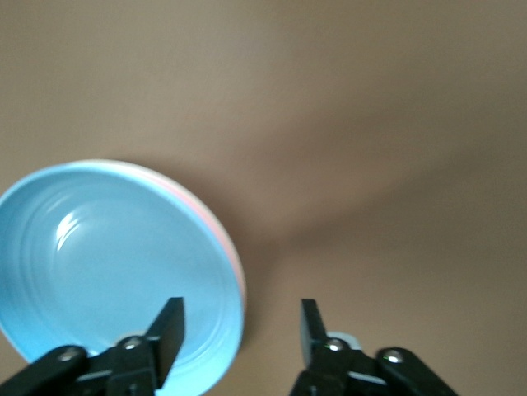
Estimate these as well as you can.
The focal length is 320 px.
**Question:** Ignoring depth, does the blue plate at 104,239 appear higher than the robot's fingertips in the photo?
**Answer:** Yes.

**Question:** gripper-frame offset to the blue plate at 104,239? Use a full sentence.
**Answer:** The hand-frame displacement from the fingertips to the blue plate at 104,239 is 11.3 centimeters to the left, 1.9 centimeters up and 8.6 centimeters forward.

